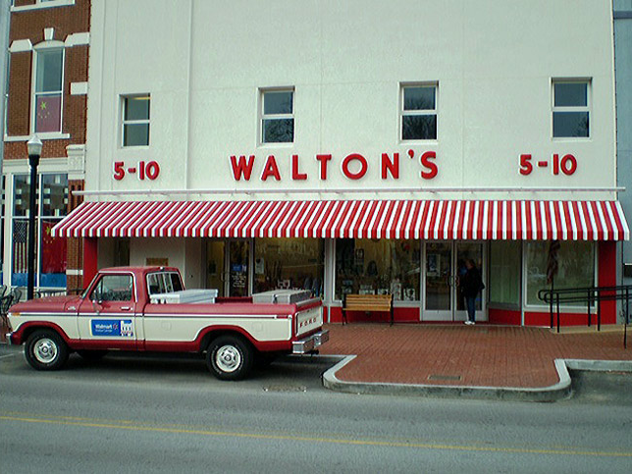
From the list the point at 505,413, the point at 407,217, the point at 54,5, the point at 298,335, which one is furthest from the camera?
the point at 54,5

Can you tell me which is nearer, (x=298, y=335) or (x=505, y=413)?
(x=505, y=413)

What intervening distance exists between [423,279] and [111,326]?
923cm

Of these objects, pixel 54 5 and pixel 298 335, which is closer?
pixel 298 335

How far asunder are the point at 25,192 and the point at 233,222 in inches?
315

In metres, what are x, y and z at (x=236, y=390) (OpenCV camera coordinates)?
(-1.21, 2.32, 10.16)

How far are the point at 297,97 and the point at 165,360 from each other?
8276mm

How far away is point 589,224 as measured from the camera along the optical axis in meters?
15.2

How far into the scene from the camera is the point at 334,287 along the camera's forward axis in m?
18.3

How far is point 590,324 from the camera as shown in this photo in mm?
16141

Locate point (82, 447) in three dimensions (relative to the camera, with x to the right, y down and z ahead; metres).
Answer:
(-2.40, 2.17, 6.90)

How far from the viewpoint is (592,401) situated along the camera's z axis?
30.8ft

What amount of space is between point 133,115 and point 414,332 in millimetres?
10314

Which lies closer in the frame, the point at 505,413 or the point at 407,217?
the point at 505,413

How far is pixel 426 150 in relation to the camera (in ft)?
56.3

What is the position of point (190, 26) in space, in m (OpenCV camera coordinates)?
(-3.52, -5.90, 18.81)

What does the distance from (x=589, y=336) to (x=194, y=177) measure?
10.9 metres

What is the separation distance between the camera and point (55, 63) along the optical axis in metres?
20.5

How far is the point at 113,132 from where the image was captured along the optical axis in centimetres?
1941

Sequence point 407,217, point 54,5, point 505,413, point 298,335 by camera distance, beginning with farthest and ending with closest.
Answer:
point 54,5, point 407,217, point 298,335, point 505,413

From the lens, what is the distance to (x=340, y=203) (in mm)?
17328

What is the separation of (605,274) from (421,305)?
460 centimetres

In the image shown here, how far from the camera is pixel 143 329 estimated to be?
11.0 meters
